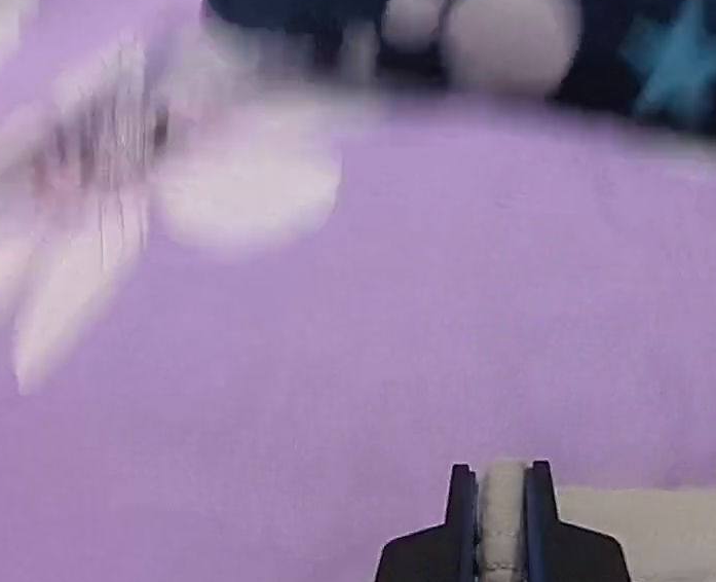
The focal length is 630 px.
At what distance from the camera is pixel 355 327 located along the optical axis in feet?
0.617

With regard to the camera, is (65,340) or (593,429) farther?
(65,340)

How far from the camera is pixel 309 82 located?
0.318m

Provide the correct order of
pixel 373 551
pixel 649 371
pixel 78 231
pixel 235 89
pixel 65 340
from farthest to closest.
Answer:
pixel 235 89, pixel 78 231, pixel 65 340, pixel 649 371, pixel 373 551

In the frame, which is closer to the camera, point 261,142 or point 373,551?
point 373,551

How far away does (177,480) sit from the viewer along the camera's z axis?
6.23 inches

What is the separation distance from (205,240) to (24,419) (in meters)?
0.087

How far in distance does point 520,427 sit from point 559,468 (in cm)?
1.6

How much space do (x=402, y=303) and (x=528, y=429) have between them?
0.057 metres

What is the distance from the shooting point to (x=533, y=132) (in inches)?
10.40

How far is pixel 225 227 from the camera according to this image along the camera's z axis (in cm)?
22.1

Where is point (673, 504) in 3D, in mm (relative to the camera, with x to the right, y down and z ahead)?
(75, 52, 132)

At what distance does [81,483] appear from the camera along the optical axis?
0.523 ft

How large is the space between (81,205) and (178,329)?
10.1 cm

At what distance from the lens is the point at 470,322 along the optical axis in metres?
0.187

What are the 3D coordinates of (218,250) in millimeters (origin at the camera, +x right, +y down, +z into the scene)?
(-48, -14, 214)

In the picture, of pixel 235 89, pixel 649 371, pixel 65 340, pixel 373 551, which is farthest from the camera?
pixel 235 89

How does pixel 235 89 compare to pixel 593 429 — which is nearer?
pixel 593 429

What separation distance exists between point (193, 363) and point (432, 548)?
0.110 metres

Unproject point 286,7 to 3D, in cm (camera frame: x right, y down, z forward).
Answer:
(-4.2, -14.0, 29.4)

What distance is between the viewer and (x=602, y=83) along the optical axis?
0.266 metres

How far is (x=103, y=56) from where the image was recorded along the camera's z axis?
332 mm

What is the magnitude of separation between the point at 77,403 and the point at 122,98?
0.198 metres
